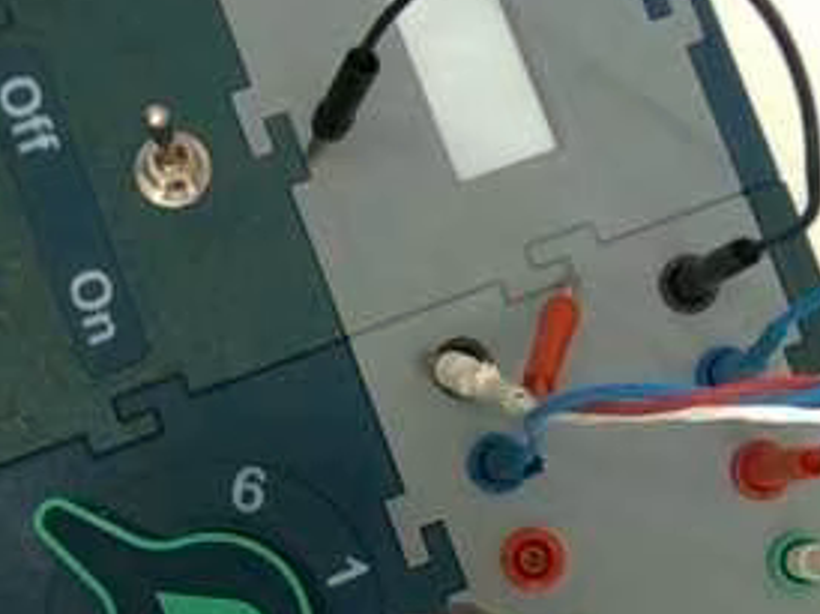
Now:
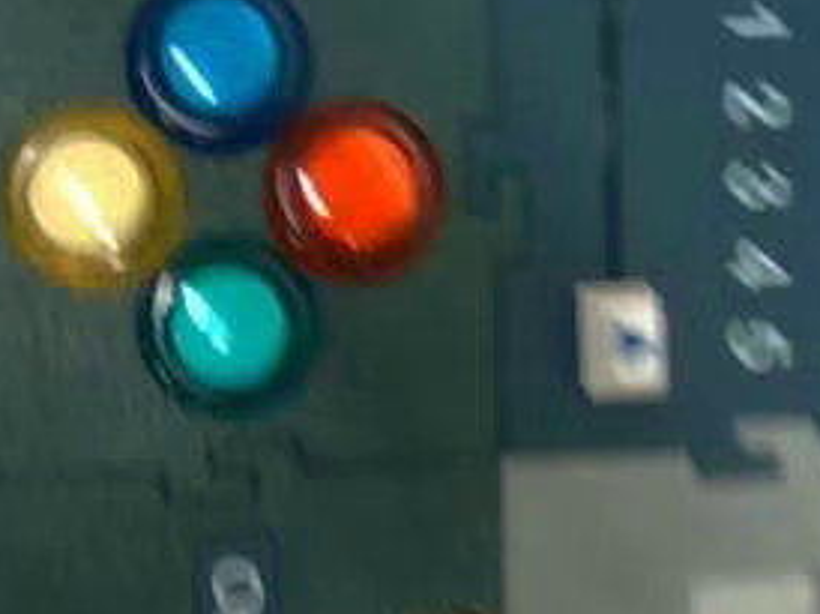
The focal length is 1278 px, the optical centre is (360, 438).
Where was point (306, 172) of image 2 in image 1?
out of view
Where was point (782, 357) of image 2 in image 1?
out of view
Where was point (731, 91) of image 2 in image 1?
out of view
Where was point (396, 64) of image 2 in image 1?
out of view
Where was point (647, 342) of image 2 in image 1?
out of view
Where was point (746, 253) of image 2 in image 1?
out of view
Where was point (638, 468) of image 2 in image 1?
out of view
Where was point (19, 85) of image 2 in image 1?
out of view
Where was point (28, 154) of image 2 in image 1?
out of view
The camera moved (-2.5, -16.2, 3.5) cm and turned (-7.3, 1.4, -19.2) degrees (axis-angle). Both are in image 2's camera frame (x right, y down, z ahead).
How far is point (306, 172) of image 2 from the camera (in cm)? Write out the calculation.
In image 1: out of view, so can't triangulate
Depth by eye ≈ 22.2 cm
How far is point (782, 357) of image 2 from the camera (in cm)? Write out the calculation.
In image 1: out of view, so can't triangulate
Depth by eye ≈ 24.0 cm
